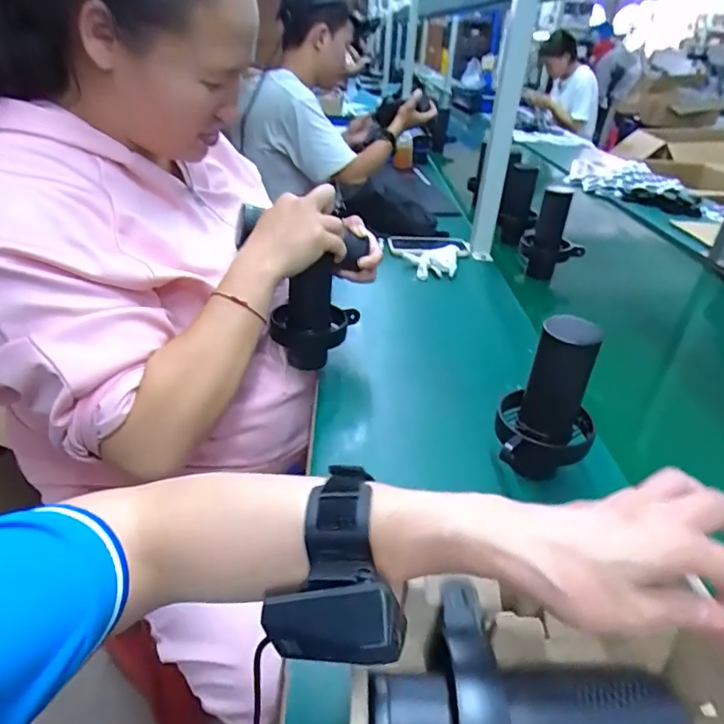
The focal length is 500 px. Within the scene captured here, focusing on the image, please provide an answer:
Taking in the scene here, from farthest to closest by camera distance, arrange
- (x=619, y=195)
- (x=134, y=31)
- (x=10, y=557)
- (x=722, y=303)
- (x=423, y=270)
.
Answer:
1. (x=619, y=195)
2. (x=722, y=303)
3. (x=423, y=270)
4. (x=134, y=31)
5. (x=10, y=557)

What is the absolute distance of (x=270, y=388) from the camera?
0.647m

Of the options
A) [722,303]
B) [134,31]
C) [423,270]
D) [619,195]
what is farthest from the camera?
[619,195]

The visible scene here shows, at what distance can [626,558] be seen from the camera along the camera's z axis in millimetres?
236

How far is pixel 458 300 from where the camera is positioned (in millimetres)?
1061

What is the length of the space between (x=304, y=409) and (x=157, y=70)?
0.412m

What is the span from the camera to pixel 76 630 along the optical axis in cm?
22.8

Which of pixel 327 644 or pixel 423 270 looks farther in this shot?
pixel 423 270

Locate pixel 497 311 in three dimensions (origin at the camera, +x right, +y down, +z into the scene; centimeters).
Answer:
(29.2, -11.0, 108.8)

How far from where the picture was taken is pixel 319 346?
0.620 metres

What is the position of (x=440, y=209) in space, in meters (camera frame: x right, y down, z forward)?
(0.204, -0.398, 1.319)

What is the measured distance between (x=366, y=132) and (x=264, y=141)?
0.350m

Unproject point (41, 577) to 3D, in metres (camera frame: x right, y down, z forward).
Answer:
(-0.144, 0.097, 0.226)

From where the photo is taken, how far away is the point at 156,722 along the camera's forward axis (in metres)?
0.952

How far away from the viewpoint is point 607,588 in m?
0.232

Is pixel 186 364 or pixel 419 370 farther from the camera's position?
pixel 419 370

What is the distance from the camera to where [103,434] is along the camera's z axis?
0.460m

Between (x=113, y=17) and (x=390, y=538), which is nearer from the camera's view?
(x=390, y=538)

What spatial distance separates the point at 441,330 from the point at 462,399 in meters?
0.175

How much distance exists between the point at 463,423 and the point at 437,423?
0.059m

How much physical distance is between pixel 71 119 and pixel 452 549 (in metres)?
0.558

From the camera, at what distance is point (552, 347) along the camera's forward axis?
486mm

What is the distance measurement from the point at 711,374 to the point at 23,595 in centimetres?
133.7
